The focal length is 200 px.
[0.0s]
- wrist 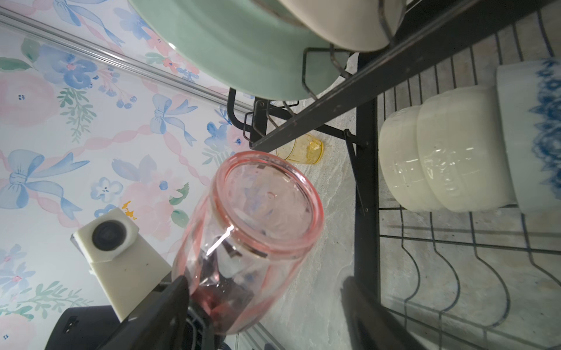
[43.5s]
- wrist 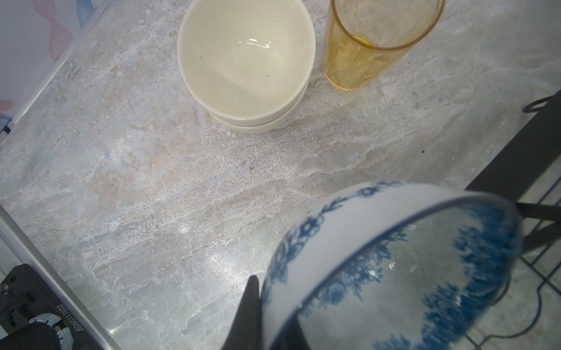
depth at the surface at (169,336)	0.25m
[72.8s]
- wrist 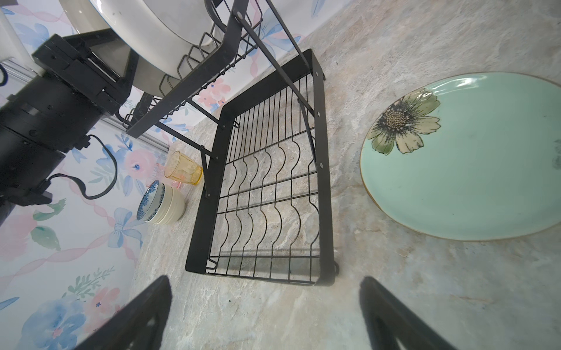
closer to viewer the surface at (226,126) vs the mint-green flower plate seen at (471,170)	The mint-green flower plate seen at (471,170)
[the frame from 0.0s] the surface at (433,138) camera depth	0.17m
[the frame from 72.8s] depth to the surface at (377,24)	0.40m
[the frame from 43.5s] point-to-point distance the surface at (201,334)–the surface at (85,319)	0.16m
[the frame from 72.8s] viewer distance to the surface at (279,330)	0.30m
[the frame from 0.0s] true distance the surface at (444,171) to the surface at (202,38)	0.20m
